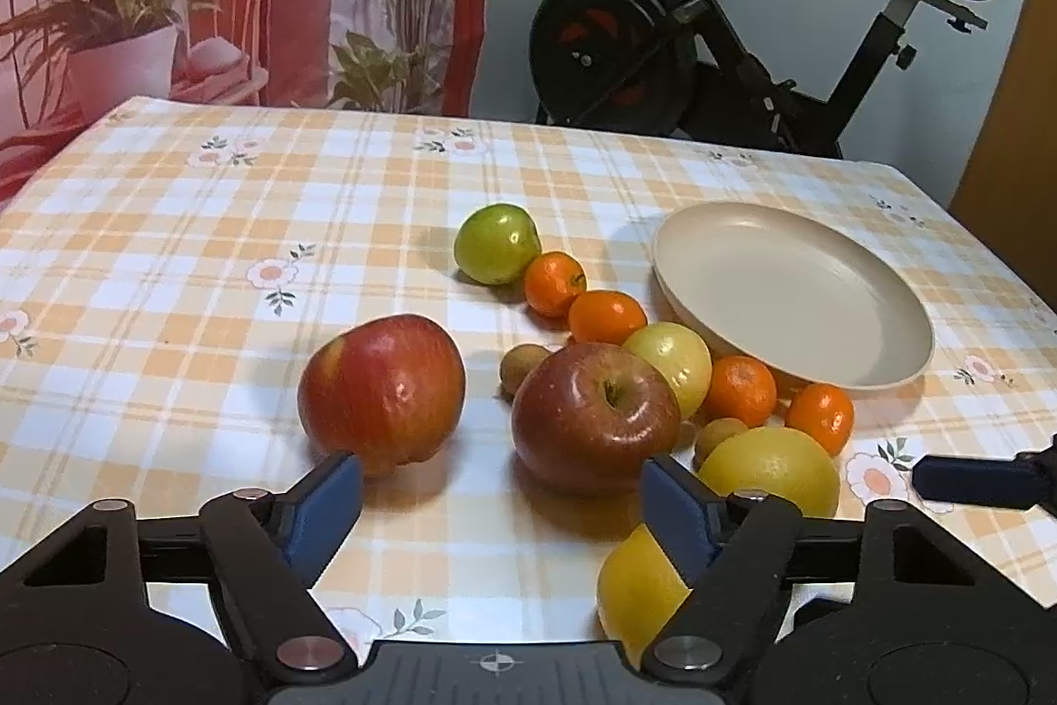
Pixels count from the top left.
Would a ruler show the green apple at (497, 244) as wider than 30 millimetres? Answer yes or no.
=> Yes
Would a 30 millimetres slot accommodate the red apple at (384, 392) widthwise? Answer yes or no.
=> No
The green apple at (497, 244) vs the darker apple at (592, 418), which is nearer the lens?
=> The darker apple is closest.
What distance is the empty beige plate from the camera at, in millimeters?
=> Approximately 387 millimetres.
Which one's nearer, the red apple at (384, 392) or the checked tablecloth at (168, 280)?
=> The red apple, by the look of it.
